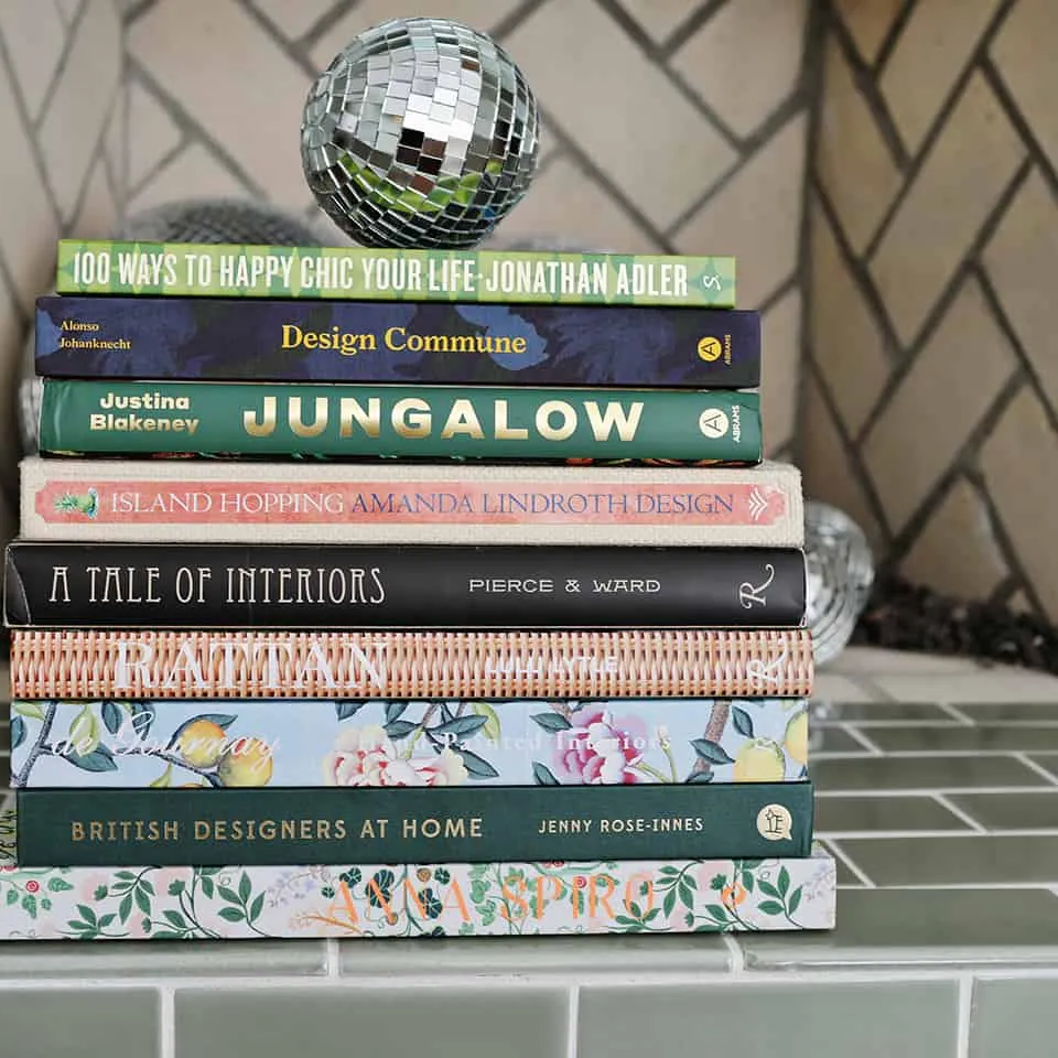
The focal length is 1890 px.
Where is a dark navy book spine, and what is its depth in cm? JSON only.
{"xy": [395, 344], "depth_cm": 67.1}
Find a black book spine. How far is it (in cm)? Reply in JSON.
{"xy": [406, 587], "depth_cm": 66.1}
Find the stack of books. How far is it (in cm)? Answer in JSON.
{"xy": [405, 604], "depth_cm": 66.2}
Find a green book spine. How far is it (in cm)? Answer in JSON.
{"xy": [412, 821], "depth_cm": 67.1}
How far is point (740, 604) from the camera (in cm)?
66.8
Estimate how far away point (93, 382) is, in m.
0.67
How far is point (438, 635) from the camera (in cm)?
66.6
